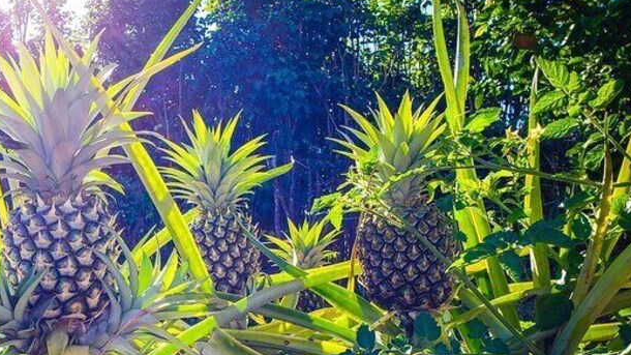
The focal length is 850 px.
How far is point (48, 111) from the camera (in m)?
0.958
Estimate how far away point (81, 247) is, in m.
0.926
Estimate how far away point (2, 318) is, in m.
0.887
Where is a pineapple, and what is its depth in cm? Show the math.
Location: (54, 182)
Opposite edges: (46, 39), (77, 342)
Apparent span = √((77 − 46)² + (342 − 39)²) = 305 px
Physical span ≈ 34.4 cm
Depth = focal length × physical span / apparent span = 850 × 34.4 / 305 = 95.9 cm
